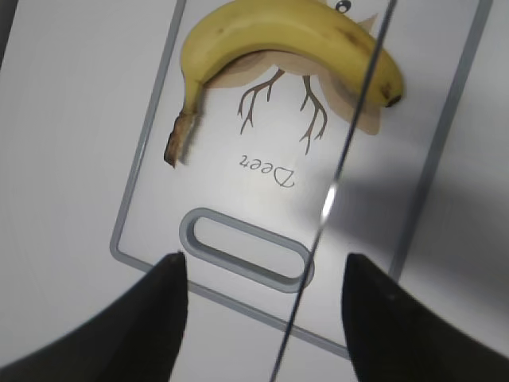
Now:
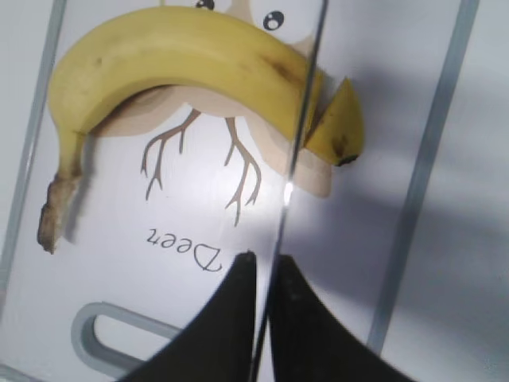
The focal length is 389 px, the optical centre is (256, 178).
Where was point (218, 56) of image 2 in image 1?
[306, 28]
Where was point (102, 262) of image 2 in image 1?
[206, 179]
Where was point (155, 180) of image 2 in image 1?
[248, 120]
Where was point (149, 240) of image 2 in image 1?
[241, 164]
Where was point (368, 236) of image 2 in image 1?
[404, 164]
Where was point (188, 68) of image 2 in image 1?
[283, 36]
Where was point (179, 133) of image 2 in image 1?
[267, 86]
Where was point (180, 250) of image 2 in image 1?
[263, 171]
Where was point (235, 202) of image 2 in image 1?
[307, 137]
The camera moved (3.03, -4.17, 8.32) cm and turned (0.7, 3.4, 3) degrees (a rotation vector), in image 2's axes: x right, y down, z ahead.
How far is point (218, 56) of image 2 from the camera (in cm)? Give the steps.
In image 1: (306, 28)
Lens distortion: small
With the camera's turn undone = (306, 28) rotated by (-0.7, -3.4, -3) degrees = (275, 32)
Parallax in x = 275 − 218 = 57 px
Pixels from centre = 275 − 256 = 19 px
Depth = (focal length × move right − pixels from centre × move ahead) ÷ parallax = (389 × 3.03 − 19 × 8.32) ÷ 57 = (1178.67 − 158.08) ÷ 57 = 1020.59 ÷ 57 = 17.9 cm
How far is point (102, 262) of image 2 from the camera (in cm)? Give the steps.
In image 1: (206, 179)
Lens distortion: small
With the camera's turn undone = (206, 179) rotated by (-0.7, -3.4, -3) degrees = (183, 187)
Parallax in x = 183 − 102 = 81 px
Pixels from centre = 183 − 256 = -73 px
Depth = (focal length × move right − pixels from centre × move ahead) ÷ parallax = (389 × 3.03 − (-73) × 8.32) ÷ 81 = (1178.67 − (-607.36)) ÷ 81 = 1786.03 ÷ 81 = 22.0 cm
